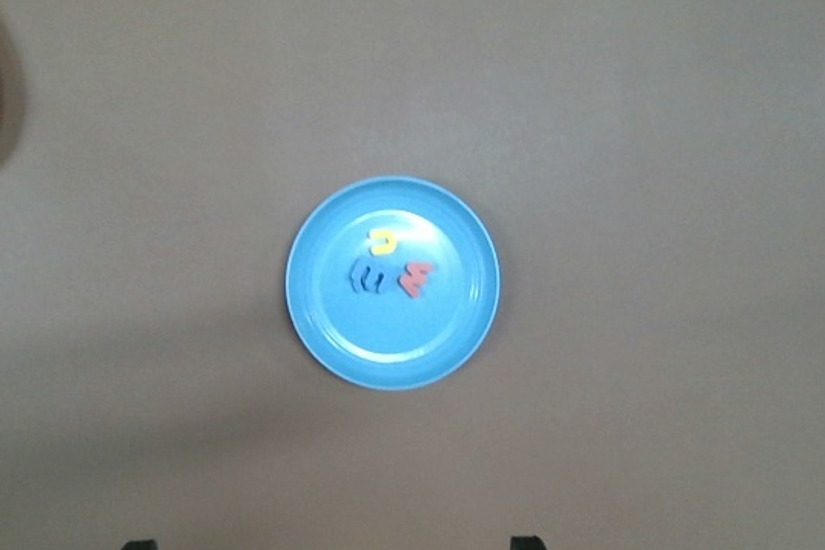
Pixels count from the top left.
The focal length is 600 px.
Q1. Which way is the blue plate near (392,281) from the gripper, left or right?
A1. Right

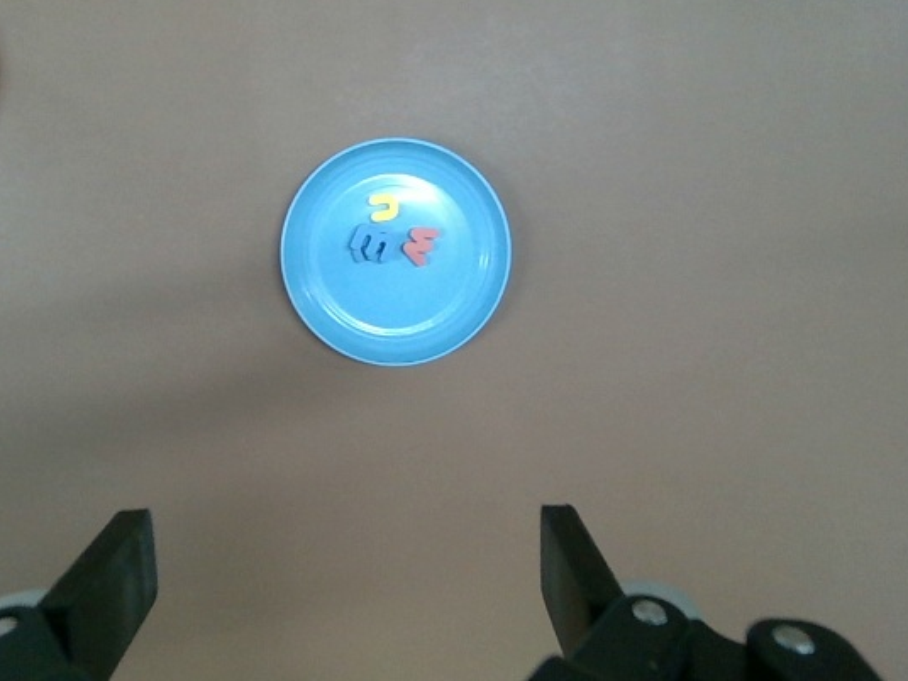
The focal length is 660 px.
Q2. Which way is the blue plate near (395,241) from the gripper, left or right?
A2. Right

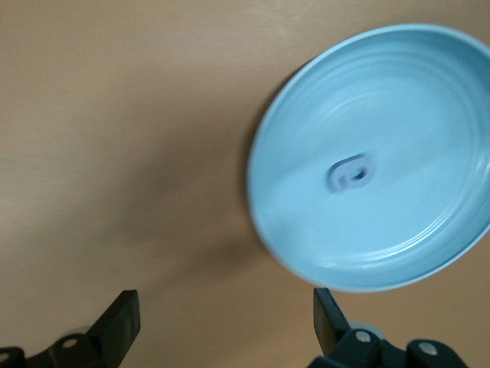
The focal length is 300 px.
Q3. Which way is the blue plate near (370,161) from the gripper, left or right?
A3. Right

